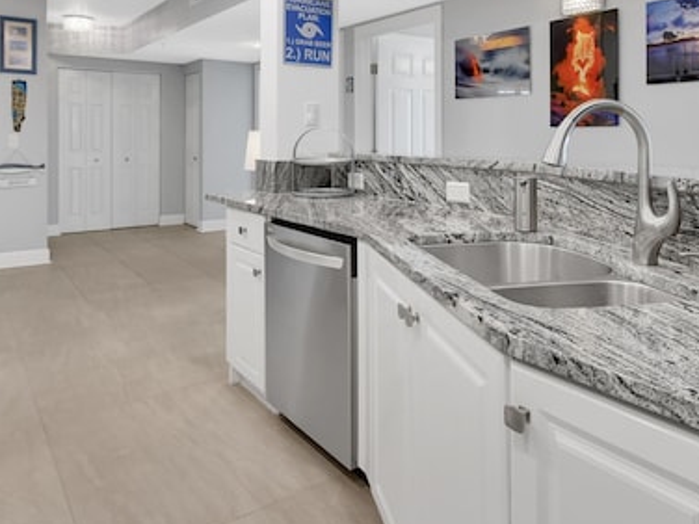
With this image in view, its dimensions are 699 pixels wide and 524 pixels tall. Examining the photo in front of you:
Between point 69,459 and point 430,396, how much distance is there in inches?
61.7

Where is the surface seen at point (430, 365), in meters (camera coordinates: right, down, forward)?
(0.17, 0.21, 1.35)

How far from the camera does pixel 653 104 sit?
377 cm

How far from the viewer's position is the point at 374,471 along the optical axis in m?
1.93

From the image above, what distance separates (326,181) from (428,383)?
2166 mm

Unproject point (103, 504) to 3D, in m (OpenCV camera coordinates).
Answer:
(-0.76, 0.74, 2.03)

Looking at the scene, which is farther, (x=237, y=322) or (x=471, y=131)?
(x=471, y=131)

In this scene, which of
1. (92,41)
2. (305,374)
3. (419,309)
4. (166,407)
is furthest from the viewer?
(92,41)

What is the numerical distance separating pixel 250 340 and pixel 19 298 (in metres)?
2.71

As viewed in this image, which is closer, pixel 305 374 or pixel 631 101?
pixel 305 374

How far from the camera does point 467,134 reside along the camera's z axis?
5.15 m

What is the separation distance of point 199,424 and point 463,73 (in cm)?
362

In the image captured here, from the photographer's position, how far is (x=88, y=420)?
2.63 m

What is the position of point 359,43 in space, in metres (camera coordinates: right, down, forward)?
(0.10, -2.19, 6.25)

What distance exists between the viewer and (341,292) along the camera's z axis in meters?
2.07

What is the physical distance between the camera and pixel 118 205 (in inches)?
329

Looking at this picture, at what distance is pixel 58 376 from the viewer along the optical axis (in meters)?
3.13

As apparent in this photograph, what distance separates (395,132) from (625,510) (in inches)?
227

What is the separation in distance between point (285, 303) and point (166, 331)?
1.66m

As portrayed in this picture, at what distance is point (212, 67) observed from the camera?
7.99m

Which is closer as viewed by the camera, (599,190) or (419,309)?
(419,309)

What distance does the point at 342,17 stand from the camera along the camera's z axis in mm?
5833

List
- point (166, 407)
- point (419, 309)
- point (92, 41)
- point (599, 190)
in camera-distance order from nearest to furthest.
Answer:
1. point (419, 309)
2. point (599, 190)
3. point (166, 407)
4. point (92, 41)
